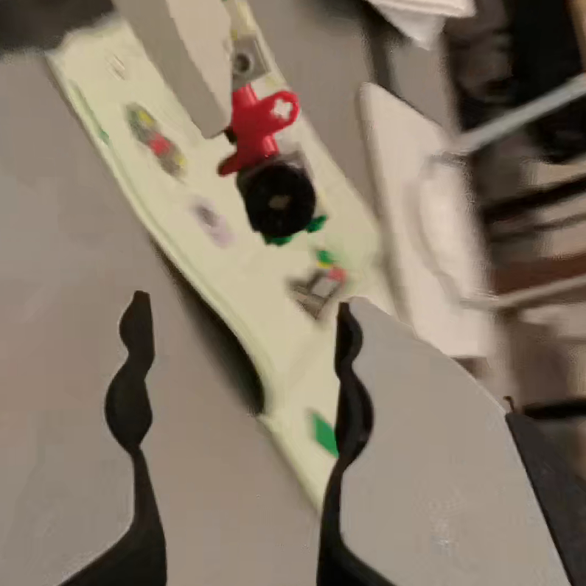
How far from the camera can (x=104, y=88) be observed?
0.267 metres

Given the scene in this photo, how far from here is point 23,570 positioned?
63 millimetres

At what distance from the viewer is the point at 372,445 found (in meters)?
0.086

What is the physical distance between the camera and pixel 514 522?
0.246 feet

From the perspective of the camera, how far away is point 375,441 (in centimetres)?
8.7

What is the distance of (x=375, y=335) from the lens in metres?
0.113

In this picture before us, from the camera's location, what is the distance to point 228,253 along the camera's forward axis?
0.297 metres

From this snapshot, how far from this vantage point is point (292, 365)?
1.013ft
